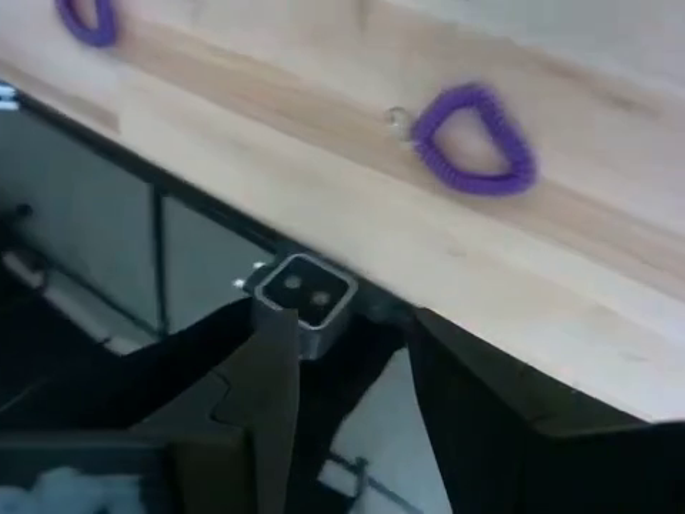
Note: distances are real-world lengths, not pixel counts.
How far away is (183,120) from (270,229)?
8.6 cm

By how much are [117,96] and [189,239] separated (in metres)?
0.107

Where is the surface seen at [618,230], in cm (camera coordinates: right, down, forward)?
(11.1, -1.1, 19.2)

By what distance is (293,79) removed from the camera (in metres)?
0.231

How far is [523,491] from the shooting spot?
63 millimetres

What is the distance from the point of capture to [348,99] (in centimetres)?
22.2

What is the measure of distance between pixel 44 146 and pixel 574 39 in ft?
1.313

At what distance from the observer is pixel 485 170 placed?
20.6 cm

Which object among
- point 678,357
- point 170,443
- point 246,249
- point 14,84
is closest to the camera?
point 170,443

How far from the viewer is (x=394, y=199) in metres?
0.235

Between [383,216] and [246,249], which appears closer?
[383,216]

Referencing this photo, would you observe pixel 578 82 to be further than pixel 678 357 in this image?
No

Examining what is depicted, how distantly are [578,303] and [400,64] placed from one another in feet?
0.435

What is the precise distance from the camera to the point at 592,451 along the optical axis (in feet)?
0.161

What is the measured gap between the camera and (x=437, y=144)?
0.690 ft

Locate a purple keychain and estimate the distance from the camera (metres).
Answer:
[475,139], 0.201 metres

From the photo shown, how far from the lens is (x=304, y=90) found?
0.759 ft

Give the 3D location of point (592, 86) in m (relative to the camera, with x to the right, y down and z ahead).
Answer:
(0.091, -0.062, 0.172)
